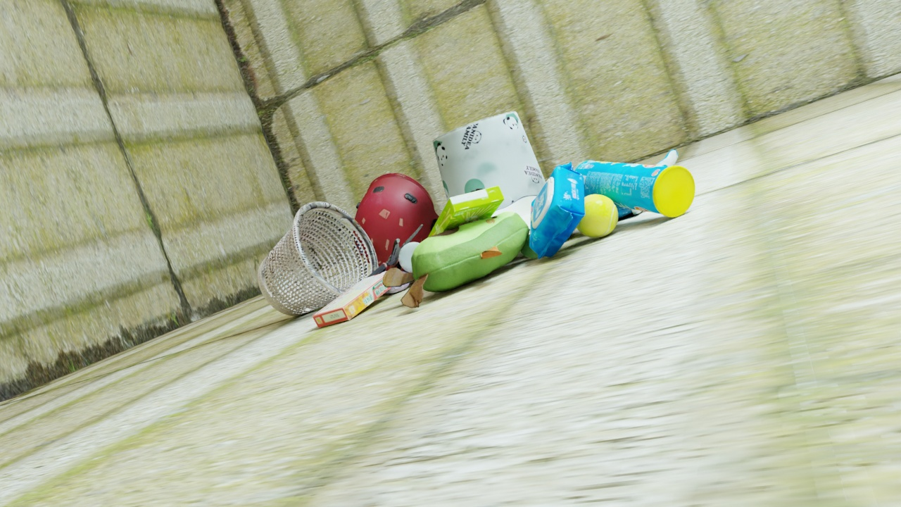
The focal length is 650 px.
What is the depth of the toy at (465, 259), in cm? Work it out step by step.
Edge pixels: (384, 285), (524, 222)
Physical size across the view: about 23.3 cm
Apparent size = sqrt((524 - 384)^2 + (285 - 222)^2) = 154 px
Distance from the camera = focal length * physical size / apparent size = 650 * 23.3 / 154 = 98.3 cm
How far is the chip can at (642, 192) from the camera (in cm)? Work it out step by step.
Edge pixels: (584, 185), (695, 191)
Physical size across the view: about 16.9 cm
Apparent size = sqrt((695 - 584)^2 + (191 - 185)^2) = 111 px
Distance from the camera = focal length * physical size / apparent size = 650 * 16.9 / 111 = 99.0 cm
